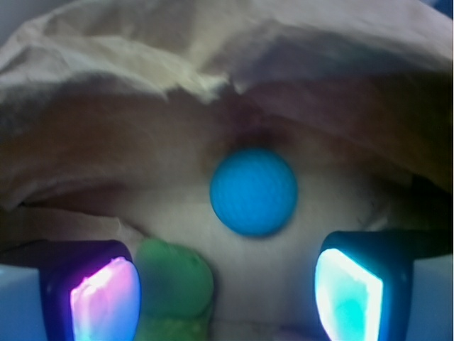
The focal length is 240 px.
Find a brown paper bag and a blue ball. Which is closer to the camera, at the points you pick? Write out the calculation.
Brown paper bag: pixel (142, 64), depth ≈ 5.0 cm
Blue ball: pixel (253, 192), depth ≈ 9.7 cm
Compare the depths: 5.0 < 9.7
Answer: brown paper bag
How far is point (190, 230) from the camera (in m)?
0.129
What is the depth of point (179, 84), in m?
0.053
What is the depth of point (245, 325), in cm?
11.4
